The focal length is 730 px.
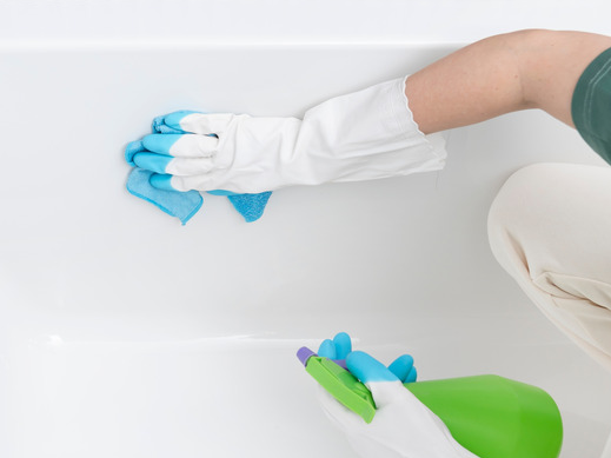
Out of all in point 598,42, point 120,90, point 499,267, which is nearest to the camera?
point 598,42

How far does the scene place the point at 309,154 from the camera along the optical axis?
31.5 inches

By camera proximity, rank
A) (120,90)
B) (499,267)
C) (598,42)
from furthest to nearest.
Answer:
(499,267) → (120,90) → (598,42)

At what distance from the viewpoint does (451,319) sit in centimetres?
108

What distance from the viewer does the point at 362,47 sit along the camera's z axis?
779mm

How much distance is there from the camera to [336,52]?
782 millimetres

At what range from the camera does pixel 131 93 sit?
799mm

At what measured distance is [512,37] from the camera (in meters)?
0.72

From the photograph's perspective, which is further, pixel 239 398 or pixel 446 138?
pixel 239 398

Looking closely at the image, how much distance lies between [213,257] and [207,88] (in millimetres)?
261

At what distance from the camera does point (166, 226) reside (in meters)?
0.94

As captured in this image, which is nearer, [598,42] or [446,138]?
[598,42]

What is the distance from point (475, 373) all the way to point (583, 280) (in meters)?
0.33

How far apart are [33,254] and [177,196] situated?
24 cm

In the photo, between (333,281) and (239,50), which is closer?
(239,50)

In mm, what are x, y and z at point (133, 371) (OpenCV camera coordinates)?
(-244, 203, 1049)

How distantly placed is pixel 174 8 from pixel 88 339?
0.51 meters

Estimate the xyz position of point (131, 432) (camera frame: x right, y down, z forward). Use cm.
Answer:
(-24, 28, 101)

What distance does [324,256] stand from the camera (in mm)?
986

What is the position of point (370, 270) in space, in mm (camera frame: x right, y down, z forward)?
(90, 57, 1011)

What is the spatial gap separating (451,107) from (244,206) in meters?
0.29

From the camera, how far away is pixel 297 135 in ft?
2.63

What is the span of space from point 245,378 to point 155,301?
168mm
